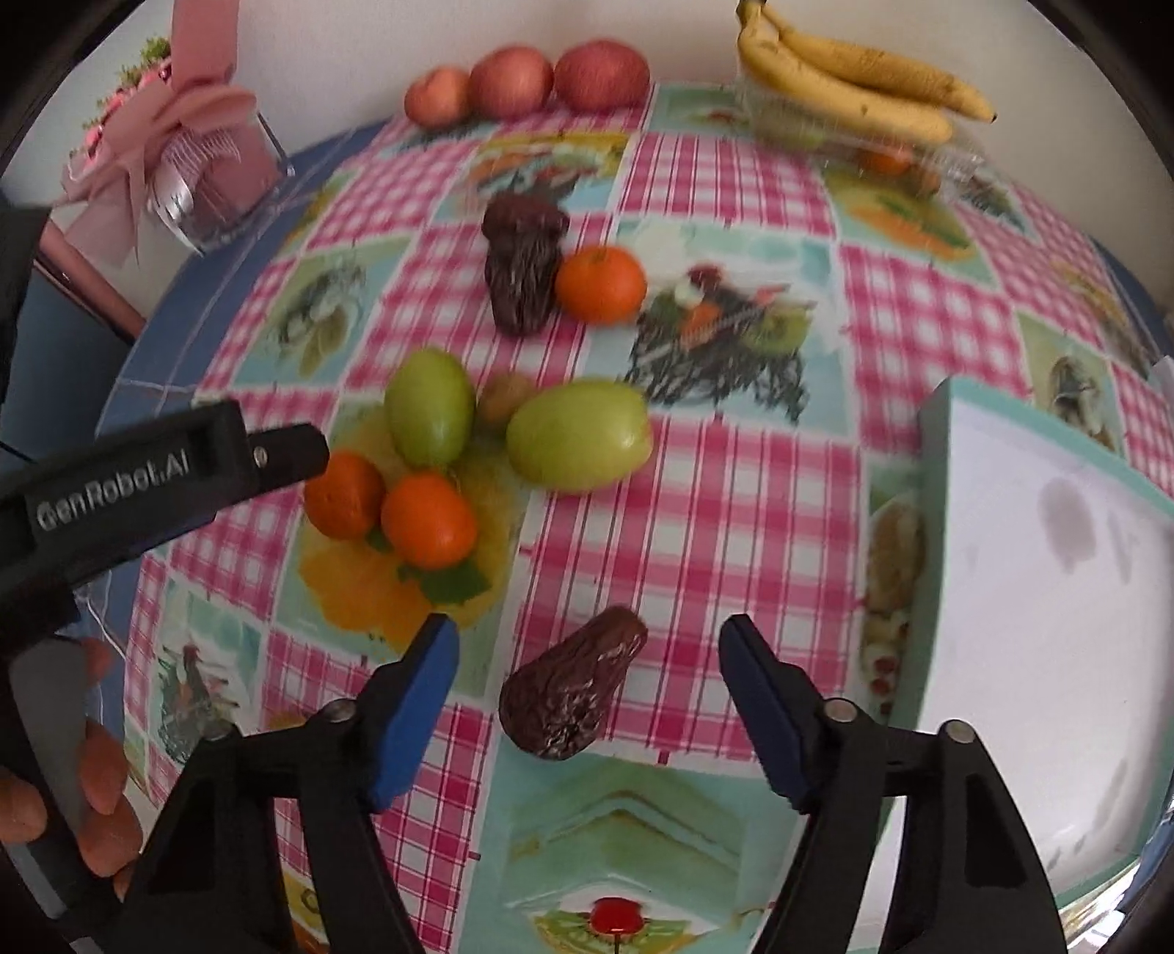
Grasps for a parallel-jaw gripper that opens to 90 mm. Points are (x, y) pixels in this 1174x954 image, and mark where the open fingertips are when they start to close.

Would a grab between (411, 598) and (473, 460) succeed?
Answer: Yes

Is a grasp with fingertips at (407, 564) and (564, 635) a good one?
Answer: No

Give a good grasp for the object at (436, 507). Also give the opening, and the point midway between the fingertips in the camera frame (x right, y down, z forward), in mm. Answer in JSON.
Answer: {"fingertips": [[411, 592], [478, 467]], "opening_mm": 55, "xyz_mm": [-54, 10, 165]}

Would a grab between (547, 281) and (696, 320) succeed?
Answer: No

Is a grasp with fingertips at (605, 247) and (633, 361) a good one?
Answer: Yes

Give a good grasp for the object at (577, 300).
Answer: [[539, 311], [669, 291]]

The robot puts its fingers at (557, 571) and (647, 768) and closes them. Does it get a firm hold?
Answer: Yes

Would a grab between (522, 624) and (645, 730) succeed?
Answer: Yes

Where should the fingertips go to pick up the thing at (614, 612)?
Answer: [[514, 631], [646, 719]]

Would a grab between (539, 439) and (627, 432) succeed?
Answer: No

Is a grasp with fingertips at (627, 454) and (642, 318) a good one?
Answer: No

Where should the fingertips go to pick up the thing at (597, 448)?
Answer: [[575, 367], [584, 560]]

